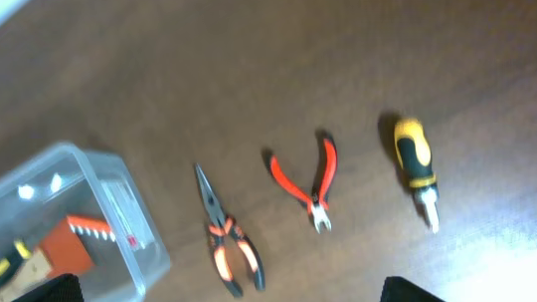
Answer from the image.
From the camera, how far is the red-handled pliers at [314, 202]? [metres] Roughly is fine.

Approximately 0.36 m.

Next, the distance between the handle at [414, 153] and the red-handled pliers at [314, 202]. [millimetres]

Approximately 111 mm.

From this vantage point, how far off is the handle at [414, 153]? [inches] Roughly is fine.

Approximately 13 in.

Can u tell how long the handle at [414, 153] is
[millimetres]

Approximately 70 mm.

